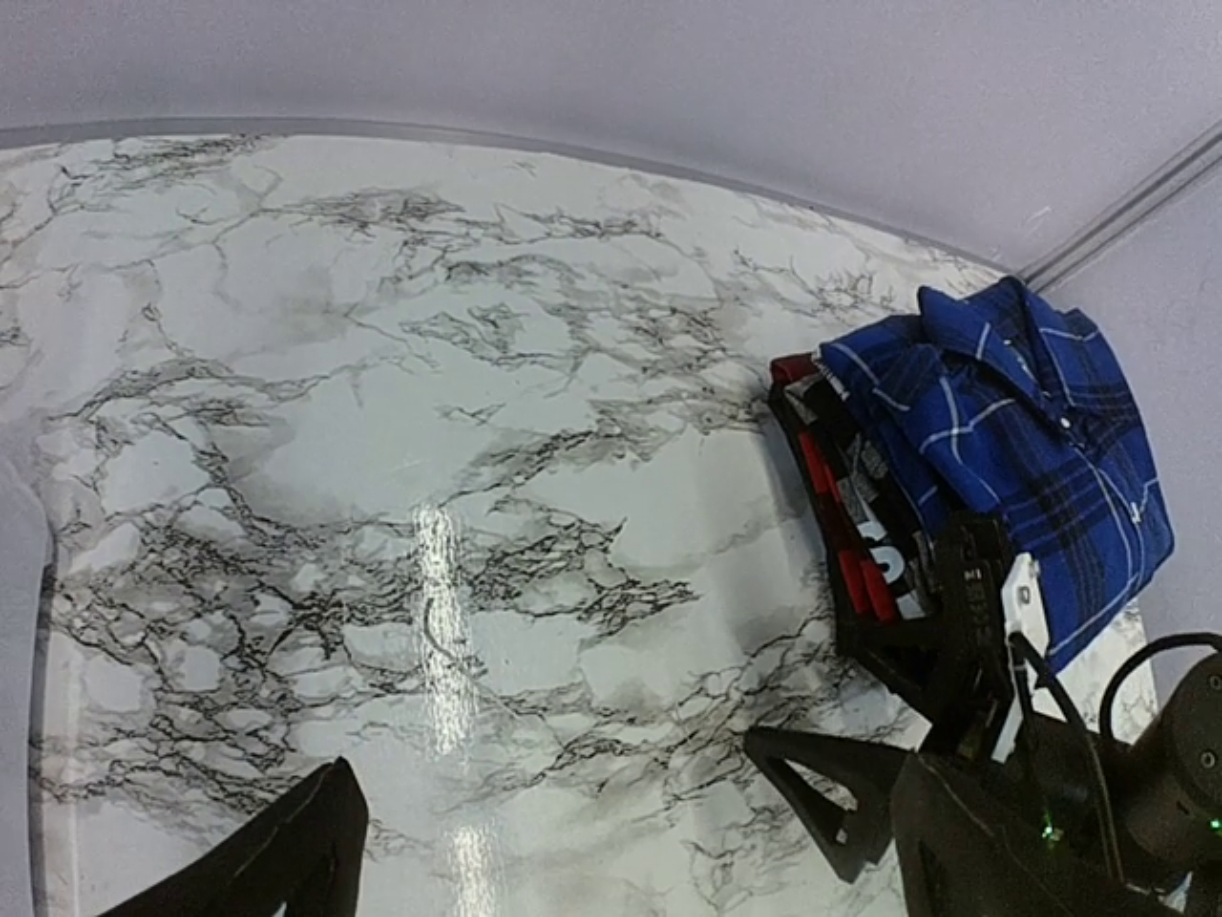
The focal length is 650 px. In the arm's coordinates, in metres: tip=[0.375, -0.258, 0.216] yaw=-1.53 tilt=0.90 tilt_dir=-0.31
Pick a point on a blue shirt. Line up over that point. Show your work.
Blue shirt: pixel (995, 402)
Spot straight below the gripper: (455, 754)
Offset right in the picture: about 0.235 m
Offset up in the picture: about 0.156 m
Picture right, in the arm's axes = (cos(yaw), sin(yaw)) = (cos(-1.53), sin(-1.53)) = (0.041, -0.999)
Picture up, in the arm's axes = (-sin(yaw), cos(yaw)) = (0.999, 0.041)
Move = offset right * picture right + offset up * picture up = 0.235 * (0.041, -0.999) + 0.156 * (0.999, 0.041) = (0.165, -0.228) m
Goal = tip + move = (0.375, -0.258) + (0.165, -0.228) = (0.540, -0.486) m
Distance to move = sqrt(0.165^2 + (-0.228)^2) = 0.281 m
Lined up already (within 0.02 m)? 0.281 >= 0.02, so no
